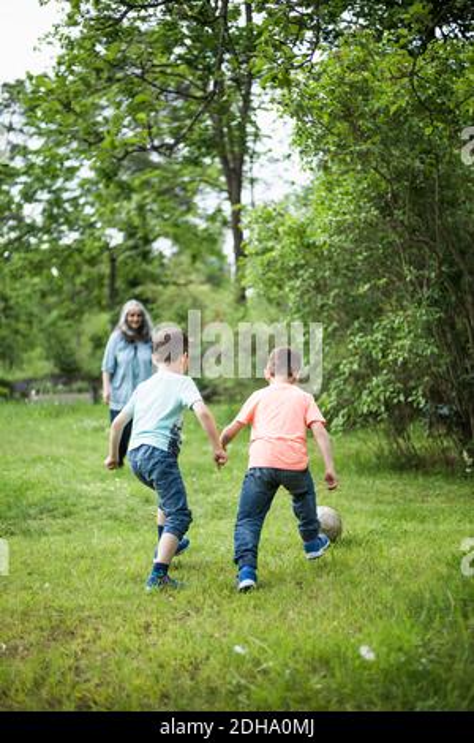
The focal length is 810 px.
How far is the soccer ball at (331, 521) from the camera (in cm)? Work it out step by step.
Edges: (324, 505), (334, 542)
Actual size ≈ 30.2 cm
Apparent size = √((334 - 324)² + (542 - 505)²) = 38 px
Distance from the camera = focal length × actual size / apparent size = 810 × 30.2 / 38 = 643.7 cm
